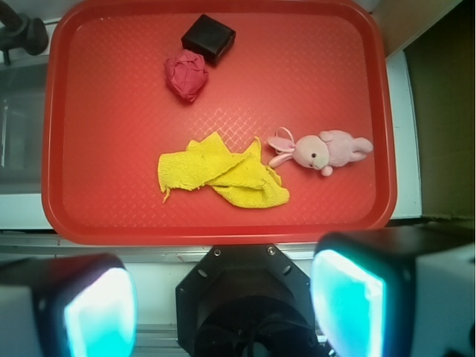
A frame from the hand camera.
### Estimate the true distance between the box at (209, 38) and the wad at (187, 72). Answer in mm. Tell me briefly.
The wad at (187, 72) lies at a distance from the box at (209, 38) of about 47 millimetres.

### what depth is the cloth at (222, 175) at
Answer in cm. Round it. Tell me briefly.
The depth of the cloth at (222, 175) is 27 centimetres.

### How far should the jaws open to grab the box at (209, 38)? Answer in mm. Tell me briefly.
The box at (209, 38) is approximately 50 millimetres in width.

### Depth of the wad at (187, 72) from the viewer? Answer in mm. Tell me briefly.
In this image, the depth of the wad at (187, 72) is roughly 271 millimetres.

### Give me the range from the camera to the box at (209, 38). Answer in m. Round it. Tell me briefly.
Measured from the camera, the box at (209, 38) is 0.27 metres away.

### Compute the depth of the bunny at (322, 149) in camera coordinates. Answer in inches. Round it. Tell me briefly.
From the viewpoint of this photo, the bunny at (322, 149) is 10 inches away.

